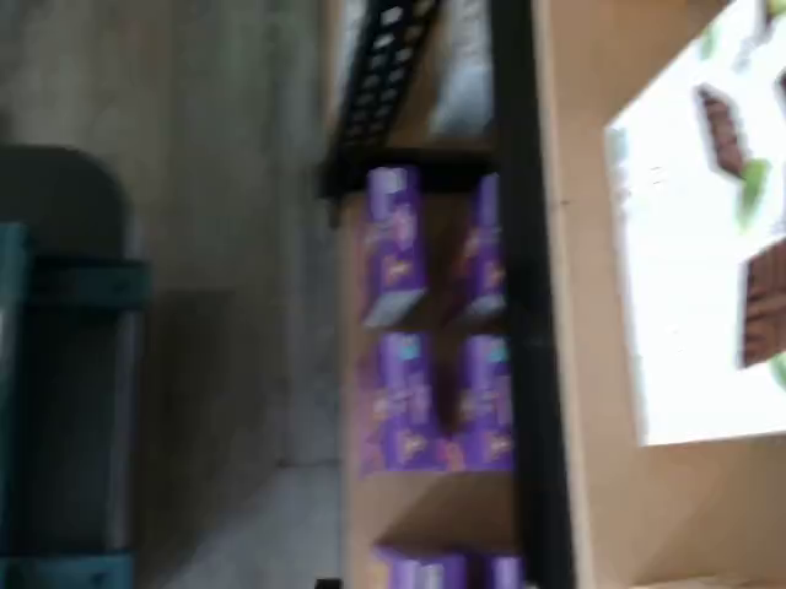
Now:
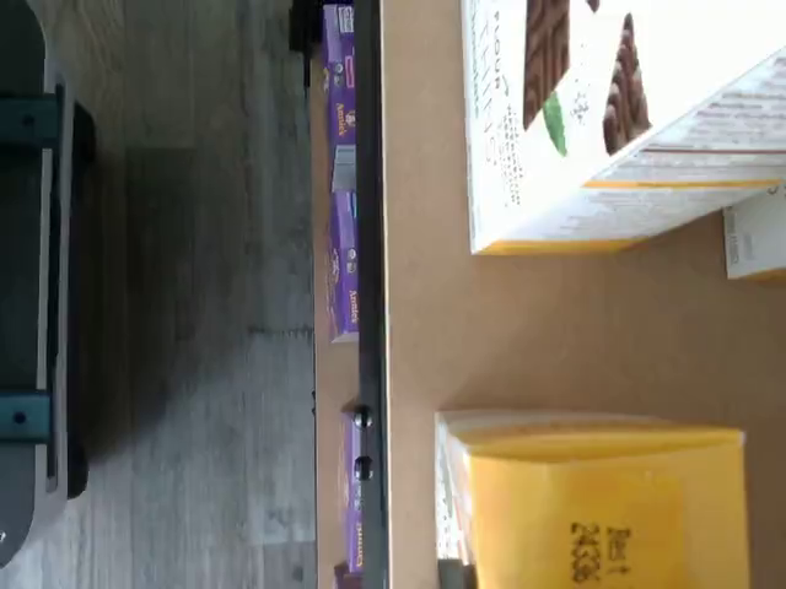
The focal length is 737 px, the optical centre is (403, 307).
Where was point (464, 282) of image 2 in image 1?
[643, 472]
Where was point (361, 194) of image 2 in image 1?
[516, 382]
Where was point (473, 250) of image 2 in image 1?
[644, 443]
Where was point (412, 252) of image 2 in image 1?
[597, 446]
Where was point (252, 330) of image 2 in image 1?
[279, 465]
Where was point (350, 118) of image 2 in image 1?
[399, 268]
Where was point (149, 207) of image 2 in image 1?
[181, 347]
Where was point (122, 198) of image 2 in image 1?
[155, 338]
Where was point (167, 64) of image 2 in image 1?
[201, 212]
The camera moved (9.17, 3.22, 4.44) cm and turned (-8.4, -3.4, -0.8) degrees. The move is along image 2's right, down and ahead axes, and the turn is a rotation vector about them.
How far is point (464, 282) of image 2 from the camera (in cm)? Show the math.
In image 1: (643, 472)
Lens distortion: small
With the camera's turn undone = (643, 472) rotated by (8.4, 3.4, 0.8) degrees = (685, 367)
Parallax in x = 685 - 464 = 221 px
Pixels from centre = 685 - 403 = 282 px
Depth = (focal length * move right - pixels from centre * move ahead) / parallax = (737 * 9.17 - 282 * 4.44) / 221 = (6758.29 - 1252.08) / 221 = 5506.21 / 221 = 24.9 cm
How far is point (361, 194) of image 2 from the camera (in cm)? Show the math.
In image 1: (516, 382)
Lens distortion: small
With the camera's turn undone = (516, 382) rotated by (8.4, 3.4, 0.8) degrees = (560, 276)
Parallax in x = 560 - 361 = 199 px
Pixels from centre = 560 - 403 = 157 px
Depth = (focal length * move right - pixels from centre * move ahead) / parallax = (737 * 9.17 - 157 * 4.44) / 199 = (6758.29 - 697.08) / 199 = 6061.21 / 199 = 30.5 cm
